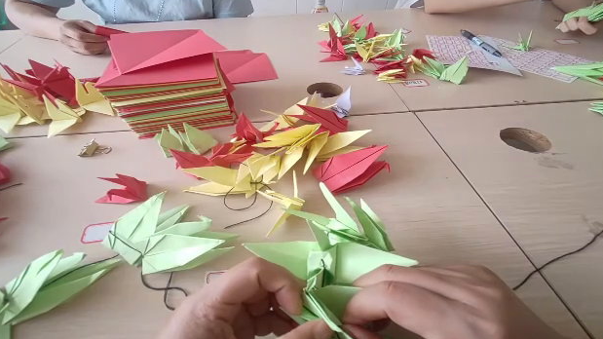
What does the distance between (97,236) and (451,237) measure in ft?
1.037

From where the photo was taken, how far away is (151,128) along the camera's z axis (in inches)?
14.91

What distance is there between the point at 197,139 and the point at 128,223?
0.144 meters

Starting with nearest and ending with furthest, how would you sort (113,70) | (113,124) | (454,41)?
1. (113,70)
2. (113,124)
3. (454,41)

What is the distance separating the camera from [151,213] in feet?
0.834

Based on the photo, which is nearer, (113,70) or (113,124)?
(113,70)

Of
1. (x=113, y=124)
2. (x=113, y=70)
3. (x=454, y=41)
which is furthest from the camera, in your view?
(x=454, y=41)

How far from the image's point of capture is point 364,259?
194mm

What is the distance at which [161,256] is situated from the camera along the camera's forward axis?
23.9 cm

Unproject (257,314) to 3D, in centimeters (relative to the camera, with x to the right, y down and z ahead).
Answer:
(-2.7, 11.5, 19.0)

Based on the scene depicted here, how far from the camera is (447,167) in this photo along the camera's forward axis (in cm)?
34.3

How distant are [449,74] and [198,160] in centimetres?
40.6

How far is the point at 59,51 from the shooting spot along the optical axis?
2.154ft

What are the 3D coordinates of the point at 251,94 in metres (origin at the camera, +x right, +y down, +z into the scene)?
(-0.077, -0.150, 0.451)

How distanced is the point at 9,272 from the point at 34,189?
118 millimetres

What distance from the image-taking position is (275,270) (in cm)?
16.3

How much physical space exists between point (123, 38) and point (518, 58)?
2.088 feet

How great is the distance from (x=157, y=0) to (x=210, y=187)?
2.246 ft

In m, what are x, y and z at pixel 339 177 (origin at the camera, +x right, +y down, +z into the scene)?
(0.037, 0.010, 0.309)

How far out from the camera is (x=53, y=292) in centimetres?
22.6

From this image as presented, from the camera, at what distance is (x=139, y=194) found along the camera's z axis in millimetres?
295

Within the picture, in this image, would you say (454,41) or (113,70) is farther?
(454,41)
